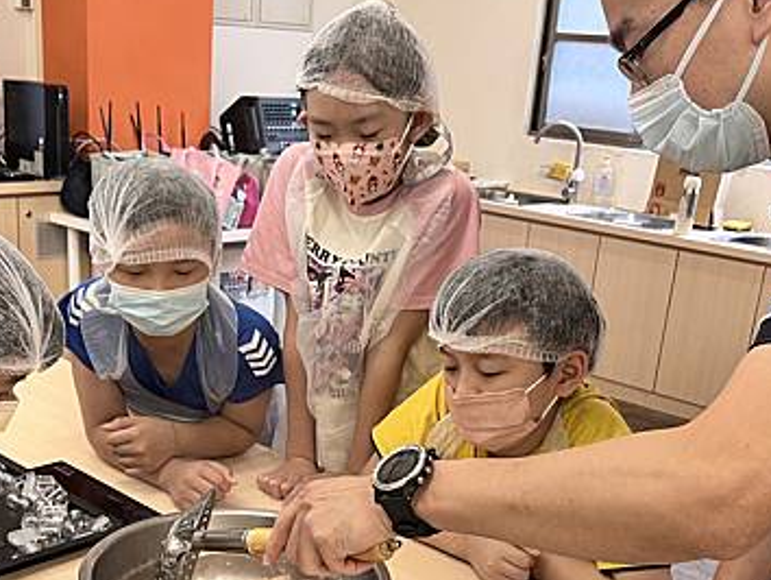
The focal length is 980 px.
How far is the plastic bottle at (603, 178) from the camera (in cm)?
512.5
